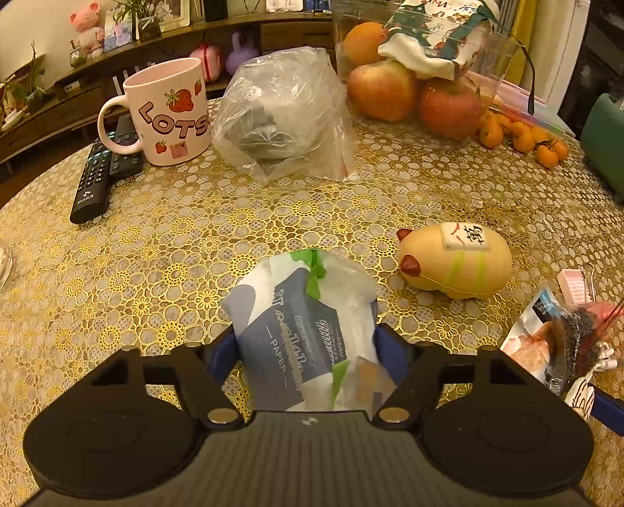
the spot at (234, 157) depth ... 22.2 cm
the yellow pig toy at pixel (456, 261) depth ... 14.5 cm
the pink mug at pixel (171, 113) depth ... 21.7 cm
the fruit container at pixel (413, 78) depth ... 25.4 cm
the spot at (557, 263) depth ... 19.3 cm
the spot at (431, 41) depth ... 21.6 cm
